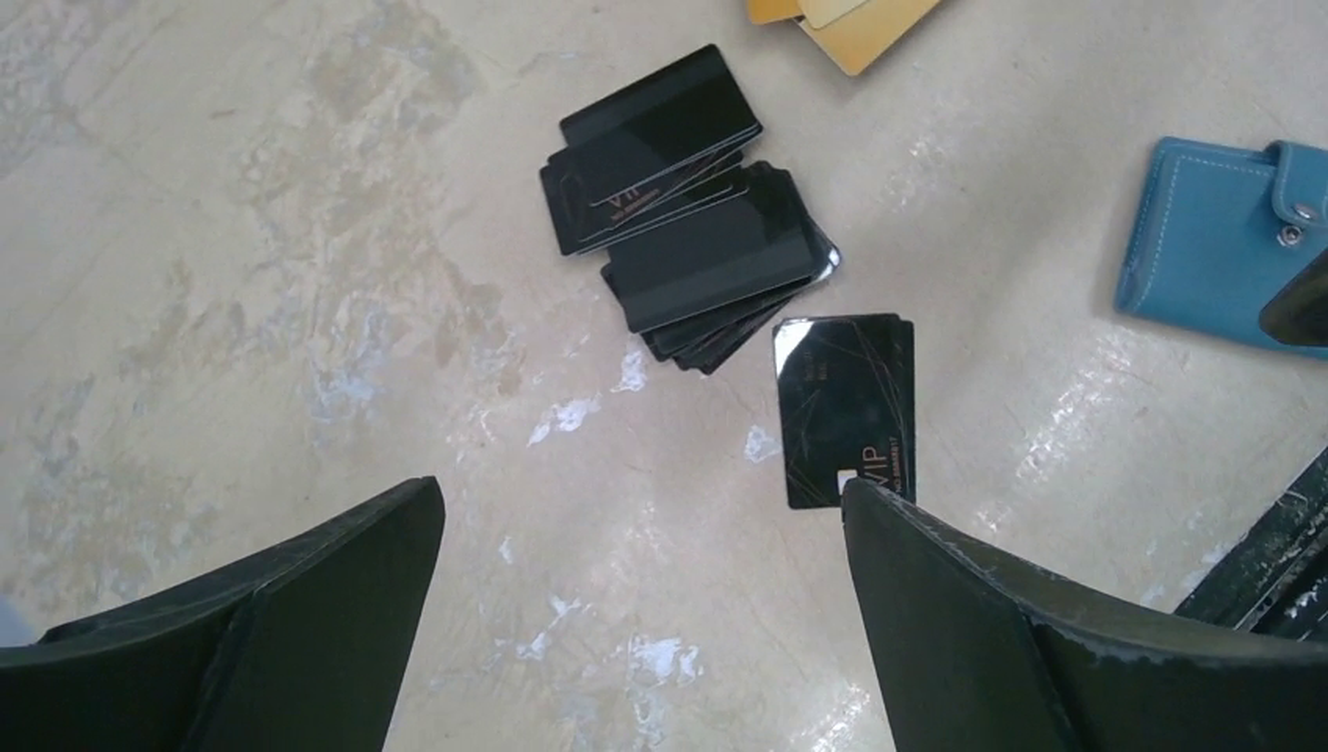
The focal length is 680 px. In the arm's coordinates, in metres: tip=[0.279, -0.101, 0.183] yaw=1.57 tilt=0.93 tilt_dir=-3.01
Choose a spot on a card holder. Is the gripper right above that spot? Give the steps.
Card holder: pixel (1228, 238)
Going straight down, the gripper lands at: (717, 462)
Error right in the image: about 0.212 m
Error up in the image: about 0.093 m
Image right, in the arm's axes = (cos(yaw), sin(yaw)) = (cos(1.57), sin(1.57)) = (0.001, 1.000)
Image up, in the arm's axes = (-sin(yaw), cos(yaw)) = (-1.000, 0.001)
Move = error right * image right + error up * image up = 0.212 * (0.001, 1.000) + 0.093 * (-1.000, 0.001) = (-0.093, 0.212) m
Target = tip + move = (0.279, -0.101) + (-0.093, 0.212) = (0.186, 0.111) m
Length of the move = sqrt((-0.093)^2 + 0.212^2) = 0.232 m
Lined up (within 0.02 m)? 0.232 >= 0.02, so no
